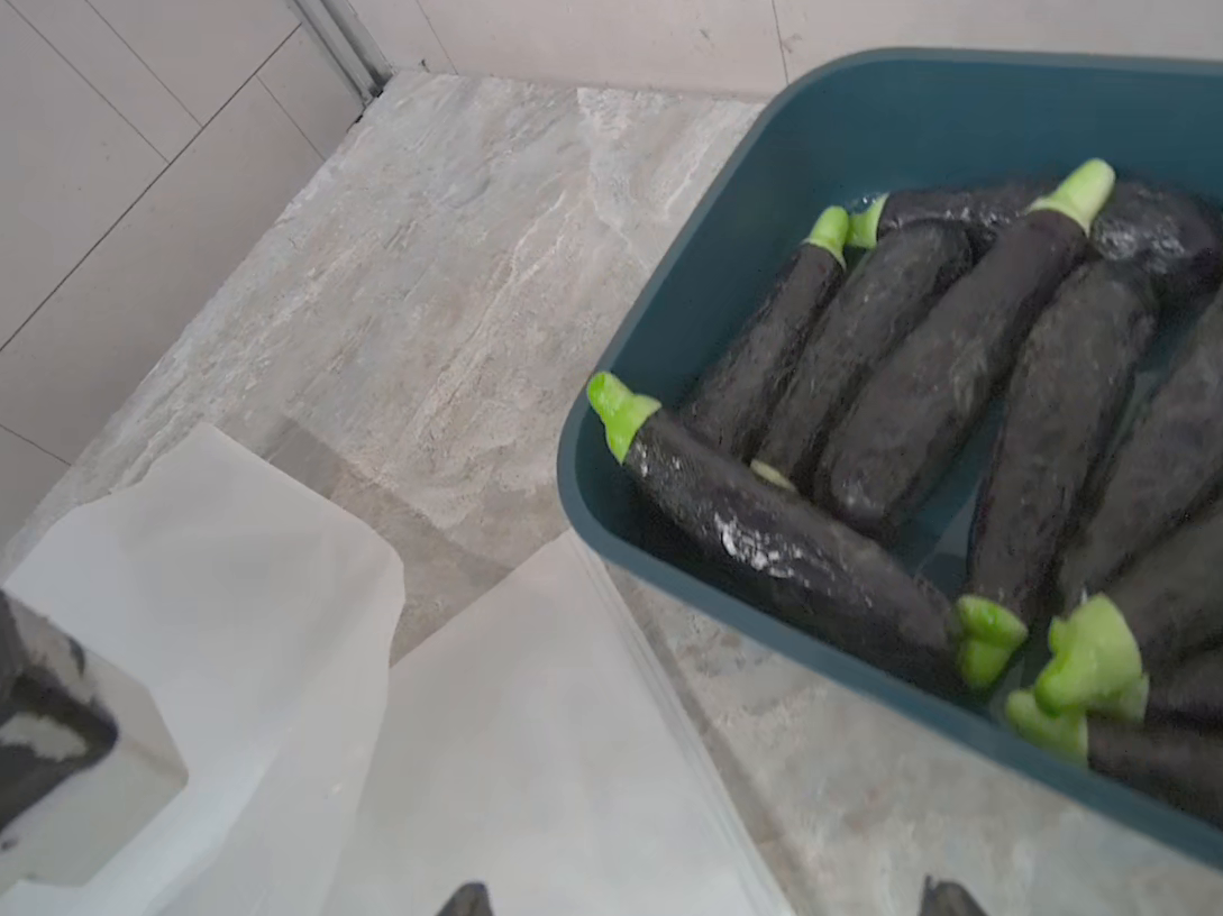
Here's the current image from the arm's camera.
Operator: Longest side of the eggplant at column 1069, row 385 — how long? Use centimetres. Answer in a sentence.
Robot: It comes to about 15.1cm.
